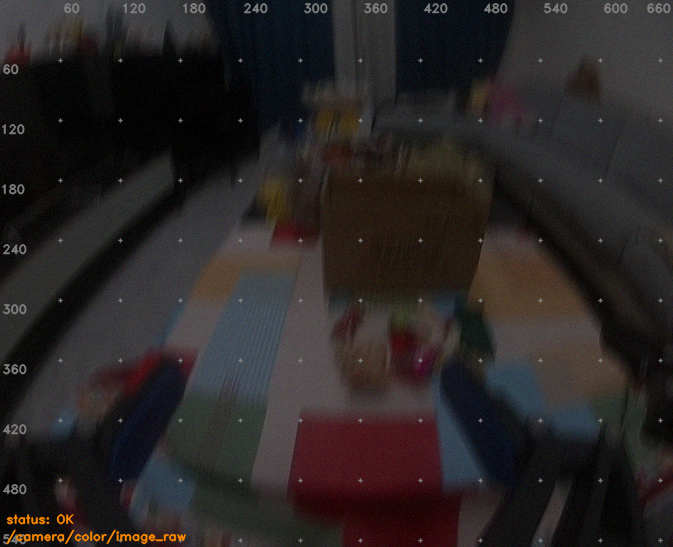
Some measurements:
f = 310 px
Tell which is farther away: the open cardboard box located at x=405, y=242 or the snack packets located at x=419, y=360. The open cardboard box.
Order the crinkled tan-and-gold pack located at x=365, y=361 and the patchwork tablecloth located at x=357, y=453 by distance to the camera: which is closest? The patchwork tablecloth.
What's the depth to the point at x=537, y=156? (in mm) 1284 mm.
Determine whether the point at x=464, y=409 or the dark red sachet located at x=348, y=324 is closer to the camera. The point at x=464, y=409.
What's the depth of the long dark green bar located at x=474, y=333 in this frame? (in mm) 388 mm.
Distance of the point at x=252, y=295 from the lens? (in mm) 482 mm.
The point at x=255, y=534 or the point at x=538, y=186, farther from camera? The point at x=538, y=186.
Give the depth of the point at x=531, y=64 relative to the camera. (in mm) 2041 mm.
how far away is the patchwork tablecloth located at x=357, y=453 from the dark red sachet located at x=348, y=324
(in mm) 171 mm.
